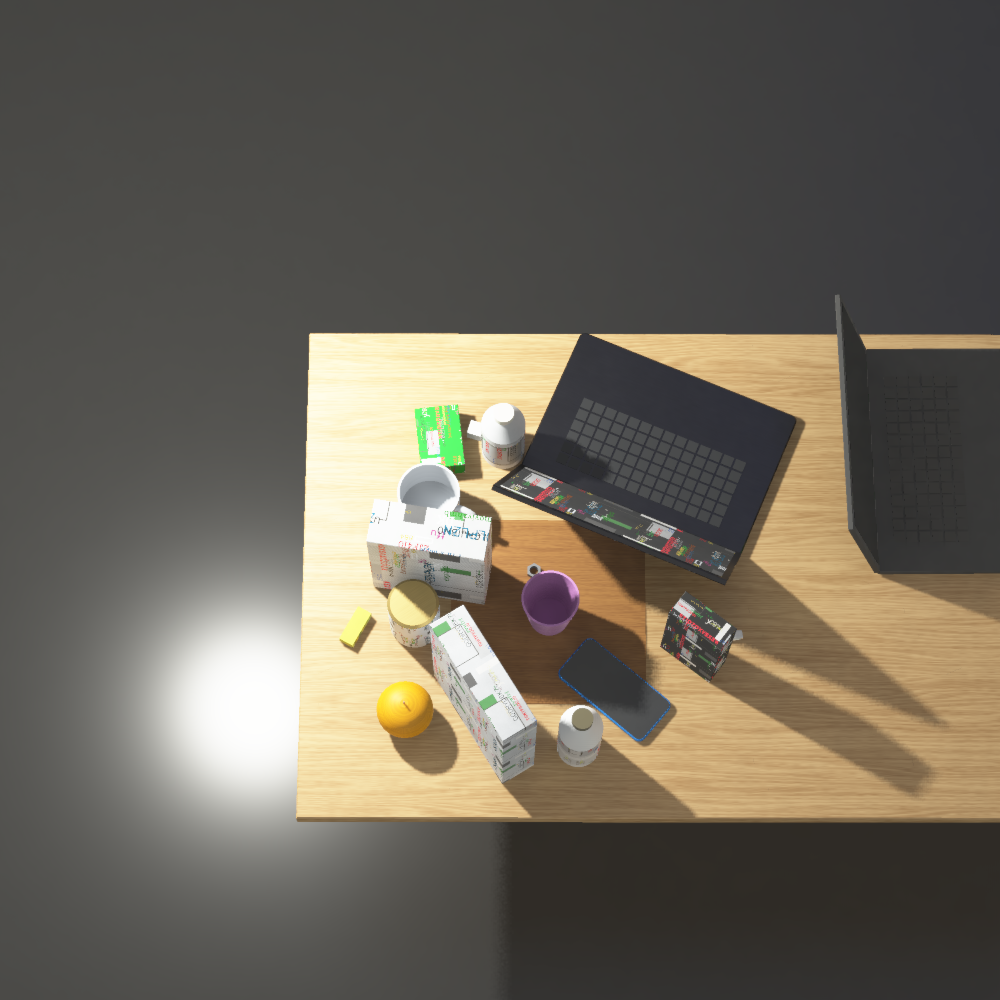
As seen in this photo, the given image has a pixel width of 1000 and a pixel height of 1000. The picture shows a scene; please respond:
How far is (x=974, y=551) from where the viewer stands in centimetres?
351.3

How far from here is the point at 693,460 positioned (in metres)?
3.56

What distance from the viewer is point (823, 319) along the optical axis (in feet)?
14.76

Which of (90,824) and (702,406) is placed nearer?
(702,406)

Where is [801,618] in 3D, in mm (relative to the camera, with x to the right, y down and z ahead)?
(443, 174, 3491)

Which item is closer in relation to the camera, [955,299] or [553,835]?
[553,835]

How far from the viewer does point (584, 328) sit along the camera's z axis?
449.0 centimetres

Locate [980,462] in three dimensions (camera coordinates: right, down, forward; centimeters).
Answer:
(72.0, -5.6, 355.8)

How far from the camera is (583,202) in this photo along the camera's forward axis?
4574 mm

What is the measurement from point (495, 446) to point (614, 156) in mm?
1293

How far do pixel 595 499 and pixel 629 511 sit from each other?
0.05 metres

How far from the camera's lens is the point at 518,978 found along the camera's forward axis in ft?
13.45

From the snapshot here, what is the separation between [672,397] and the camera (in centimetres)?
358.9

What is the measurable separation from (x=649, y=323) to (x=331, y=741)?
4.492 feet

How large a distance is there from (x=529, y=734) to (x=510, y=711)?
2.54 inches

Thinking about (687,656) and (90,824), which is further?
(90,824)

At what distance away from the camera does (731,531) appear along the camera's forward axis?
3.52 m
